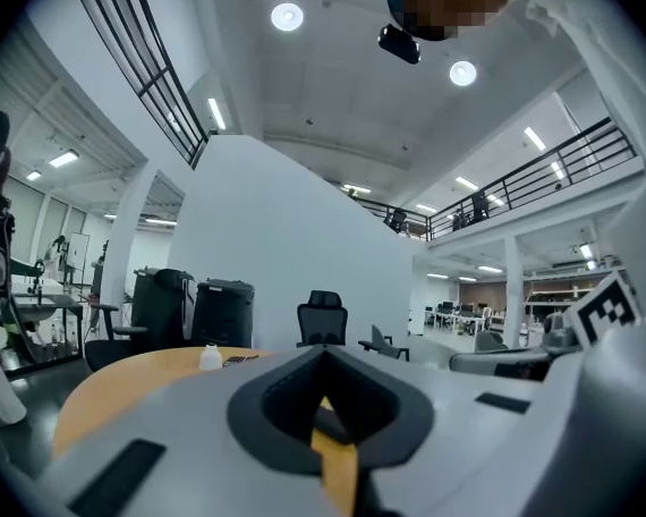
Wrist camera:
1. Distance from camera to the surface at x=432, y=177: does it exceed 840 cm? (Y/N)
N
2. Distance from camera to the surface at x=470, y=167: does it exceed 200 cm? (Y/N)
Y
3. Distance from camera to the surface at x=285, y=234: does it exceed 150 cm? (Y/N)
Y
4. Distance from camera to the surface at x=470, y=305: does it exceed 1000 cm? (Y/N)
N
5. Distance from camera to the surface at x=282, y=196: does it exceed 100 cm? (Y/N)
Y
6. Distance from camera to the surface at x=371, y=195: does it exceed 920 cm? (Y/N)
N
